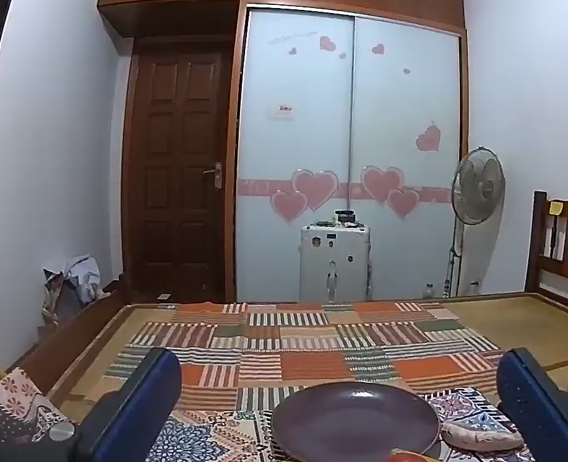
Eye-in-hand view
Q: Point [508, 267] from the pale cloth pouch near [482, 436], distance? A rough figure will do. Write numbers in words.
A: One hundred eighty-five centimetres.
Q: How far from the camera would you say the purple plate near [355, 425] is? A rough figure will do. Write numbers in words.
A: Forty-one centimetres.
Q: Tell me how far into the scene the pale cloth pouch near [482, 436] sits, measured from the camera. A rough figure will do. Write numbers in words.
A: Thirty-three centimetres.
